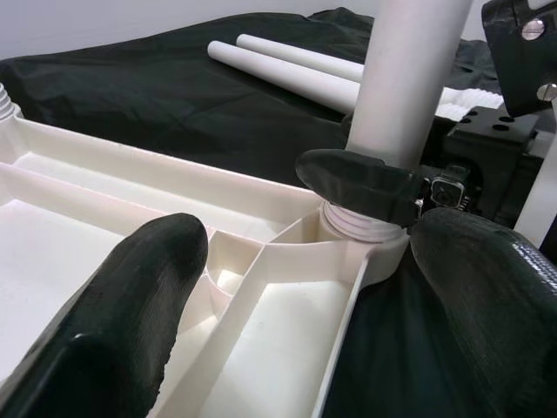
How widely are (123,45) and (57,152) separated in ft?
1.049

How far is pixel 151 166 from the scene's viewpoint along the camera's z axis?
0.261 metres

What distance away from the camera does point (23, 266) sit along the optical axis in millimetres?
218

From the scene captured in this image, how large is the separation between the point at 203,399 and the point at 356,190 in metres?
0.113

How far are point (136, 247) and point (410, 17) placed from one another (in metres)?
0.140

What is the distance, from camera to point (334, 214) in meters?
0.191

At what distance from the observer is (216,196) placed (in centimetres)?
25.2

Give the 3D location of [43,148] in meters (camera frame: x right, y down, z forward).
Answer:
(-0.200, -0.050, 0.296)

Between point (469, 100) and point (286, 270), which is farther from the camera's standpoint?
point (469, 100)

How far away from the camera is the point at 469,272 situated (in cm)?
7.6

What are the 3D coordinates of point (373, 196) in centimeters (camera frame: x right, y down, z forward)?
(4.0, -0.5, 15.6)

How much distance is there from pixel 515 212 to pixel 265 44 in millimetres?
433

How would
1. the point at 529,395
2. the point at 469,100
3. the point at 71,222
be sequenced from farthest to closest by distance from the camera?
the point at 469,100 → the point at 71,222 → the point at 529,395

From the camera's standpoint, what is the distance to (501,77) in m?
0.125

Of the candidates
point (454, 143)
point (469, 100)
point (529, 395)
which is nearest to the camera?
point (529, 395)

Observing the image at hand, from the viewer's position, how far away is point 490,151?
134 millimetres

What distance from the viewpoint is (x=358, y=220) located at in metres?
0.182

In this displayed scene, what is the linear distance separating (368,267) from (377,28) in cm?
12.0

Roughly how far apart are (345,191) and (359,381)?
0.310 feet

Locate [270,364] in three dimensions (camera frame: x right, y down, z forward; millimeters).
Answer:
(-6, 73, 165)

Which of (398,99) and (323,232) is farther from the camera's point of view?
(323,232)

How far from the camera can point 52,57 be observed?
0.463 m
